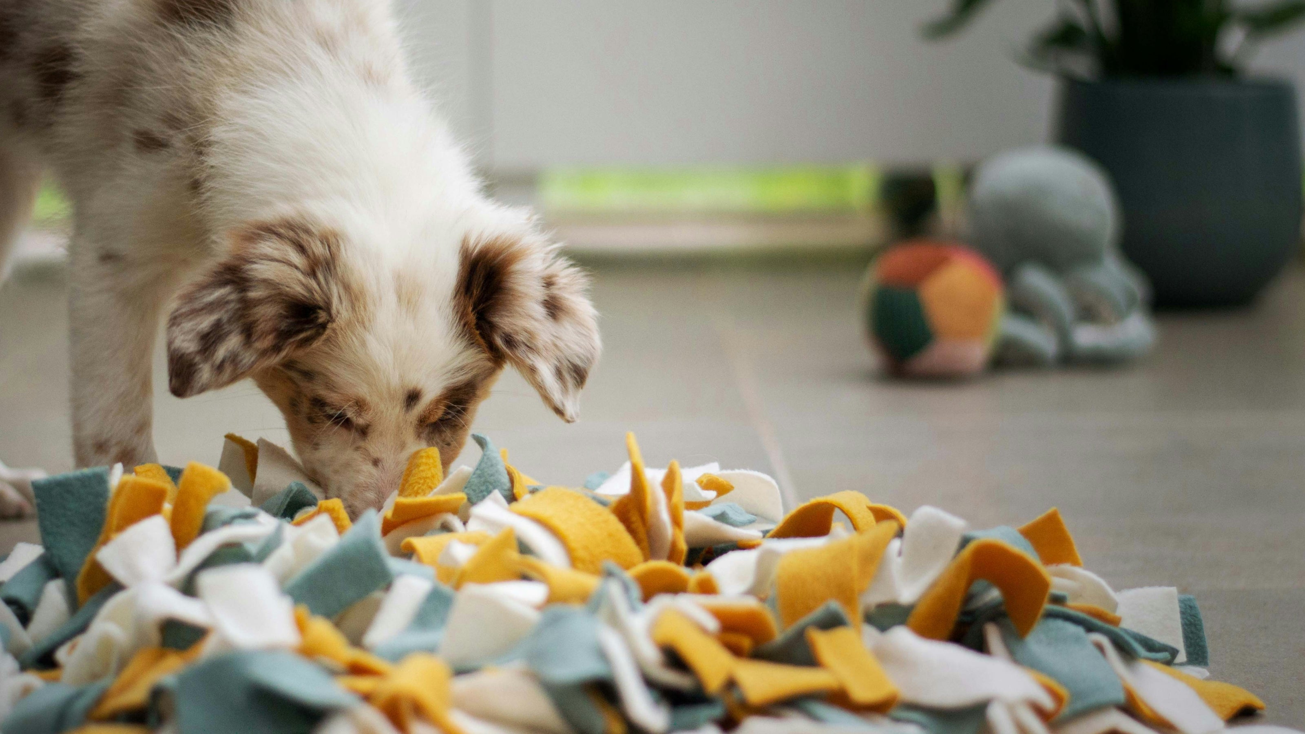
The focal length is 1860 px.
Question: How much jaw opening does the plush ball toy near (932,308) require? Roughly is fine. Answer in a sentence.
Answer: Width-wise, the plush ball toy near (932,308) comes in at 0.1 m.

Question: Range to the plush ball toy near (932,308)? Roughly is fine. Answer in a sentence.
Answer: Seen from the camera, the plush ball toy near (932,308) lies at a depth of 1.4 m.

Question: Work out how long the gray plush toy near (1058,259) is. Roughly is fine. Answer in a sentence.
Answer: The longest side of the gray plush toy near (1058,259) is approximately 0.2 m.

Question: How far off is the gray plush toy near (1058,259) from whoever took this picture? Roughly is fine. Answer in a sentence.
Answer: Looking through the camera, the gray plush toy near (1058,259) is about 1.5 m away.

